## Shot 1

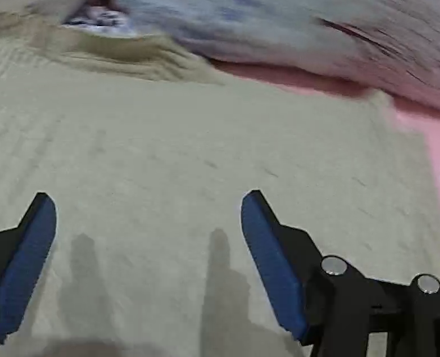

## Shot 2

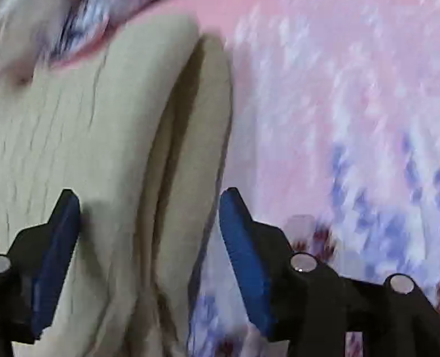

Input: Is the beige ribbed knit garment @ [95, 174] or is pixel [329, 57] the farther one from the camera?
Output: pixel [329, 57]
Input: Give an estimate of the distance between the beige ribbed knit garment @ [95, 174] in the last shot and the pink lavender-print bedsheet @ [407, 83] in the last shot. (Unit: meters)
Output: roughly 0.15 metres
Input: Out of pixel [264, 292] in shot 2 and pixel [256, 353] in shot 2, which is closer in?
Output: pixel [264, 292] in shot 2
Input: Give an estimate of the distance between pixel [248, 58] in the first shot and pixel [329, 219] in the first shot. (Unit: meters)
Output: roughly 0.12 metres
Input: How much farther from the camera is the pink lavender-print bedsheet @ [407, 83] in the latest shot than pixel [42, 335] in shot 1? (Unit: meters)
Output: 0.04 metres
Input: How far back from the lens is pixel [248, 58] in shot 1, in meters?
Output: roughly 0.24 metres
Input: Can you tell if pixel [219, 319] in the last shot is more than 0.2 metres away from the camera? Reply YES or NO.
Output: NO
